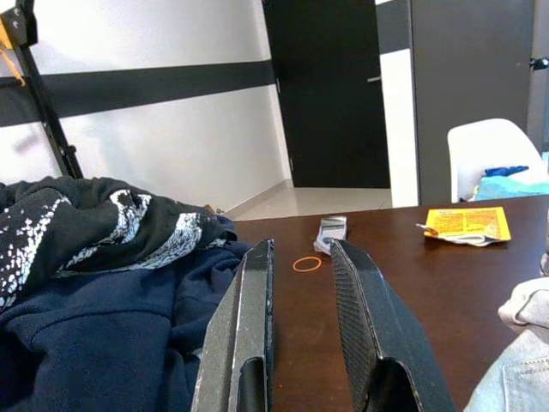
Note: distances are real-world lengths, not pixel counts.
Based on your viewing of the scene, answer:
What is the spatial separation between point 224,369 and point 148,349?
9.8 centimetres

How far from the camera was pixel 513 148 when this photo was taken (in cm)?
117.4

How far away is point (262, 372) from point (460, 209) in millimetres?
633

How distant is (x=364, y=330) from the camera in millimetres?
73

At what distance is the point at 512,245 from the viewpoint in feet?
1.536

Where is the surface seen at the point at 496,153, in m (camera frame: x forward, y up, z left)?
(1.164, 0.166, -0.746)

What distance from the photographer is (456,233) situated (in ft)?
1.724

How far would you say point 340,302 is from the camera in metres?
0.099

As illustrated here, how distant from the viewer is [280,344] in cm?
36.9

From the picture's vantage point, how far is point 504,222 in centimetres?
52.8

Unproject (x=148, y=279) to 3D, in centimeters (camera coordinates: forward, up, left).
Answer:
(19.7, -4.3, 7.1)

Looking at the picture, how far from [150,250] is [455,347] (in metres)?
0.287

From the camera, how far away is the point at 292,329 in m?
0.387

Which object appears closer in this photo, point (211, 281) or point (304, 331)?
point (211, 281)

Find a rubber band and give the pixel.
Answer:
(306, 263)

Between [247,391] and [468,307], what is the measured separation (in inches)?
15.10
